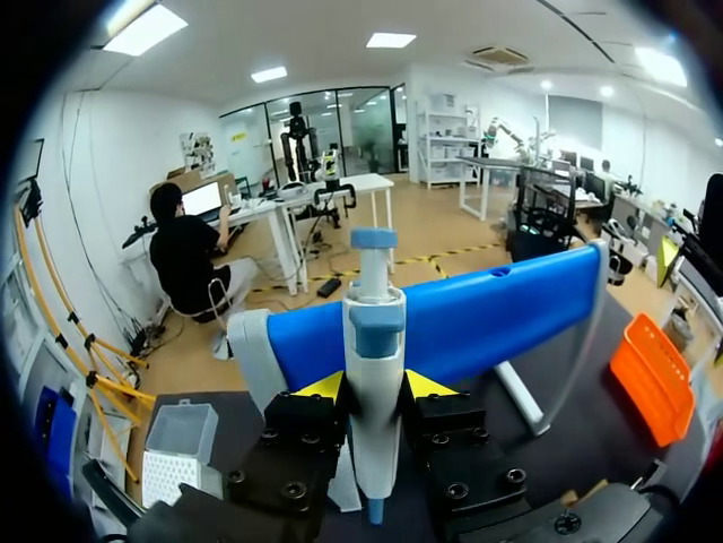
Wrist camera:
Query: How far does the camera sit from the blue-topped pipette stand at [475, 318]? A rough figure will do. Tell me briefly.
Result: The distance from the camera to the blue-topped pipette stand at [475, 318] is 128mm.
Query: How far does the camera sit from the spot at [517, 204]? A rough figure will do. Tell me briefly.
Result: The spot at [517, 204] sits 1258mm from the camera.
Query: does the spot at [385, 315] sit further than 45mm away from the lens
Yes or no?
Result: Yes.
